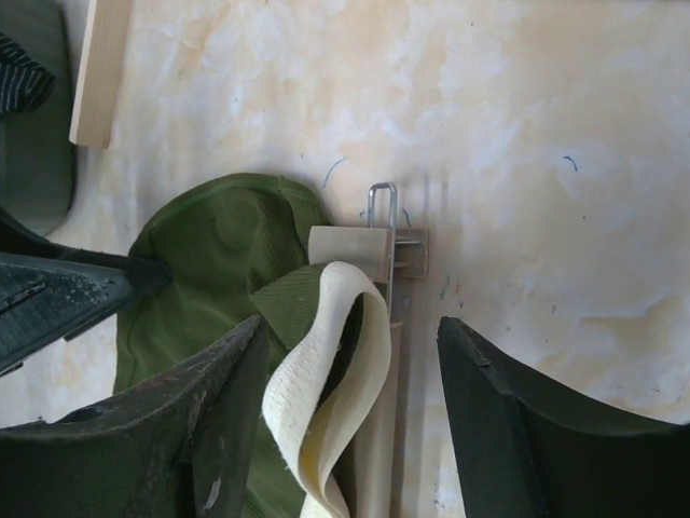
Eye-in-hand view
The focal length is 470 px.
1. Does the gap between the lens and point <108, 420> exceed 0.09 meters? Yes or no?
No
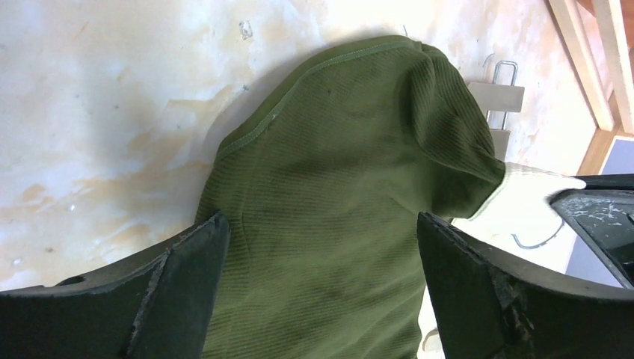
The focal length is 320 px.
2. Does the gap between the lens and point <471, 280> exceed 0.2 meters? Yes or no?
No
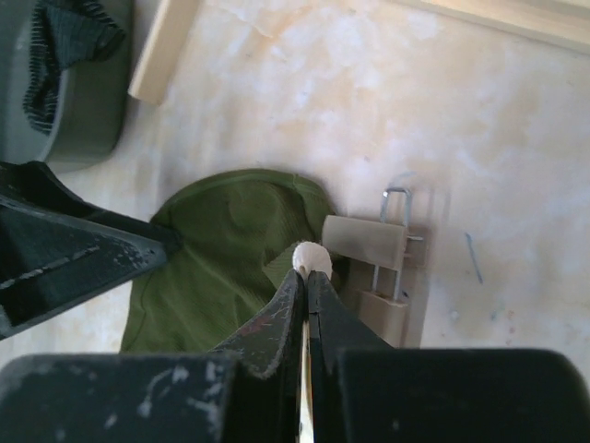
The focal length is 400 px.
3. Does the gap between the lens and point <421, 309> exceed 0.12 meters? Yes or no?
Yes
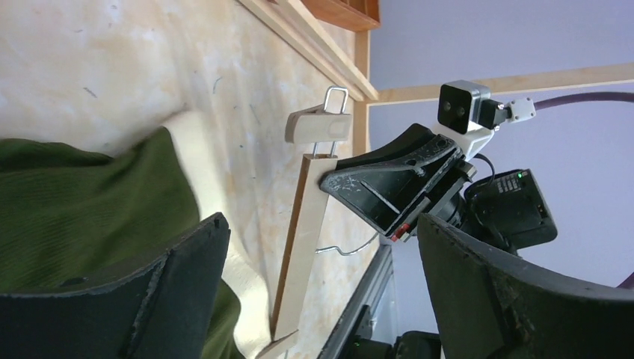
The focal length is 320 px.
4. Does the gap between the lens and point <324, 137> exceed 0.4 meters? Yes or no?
No
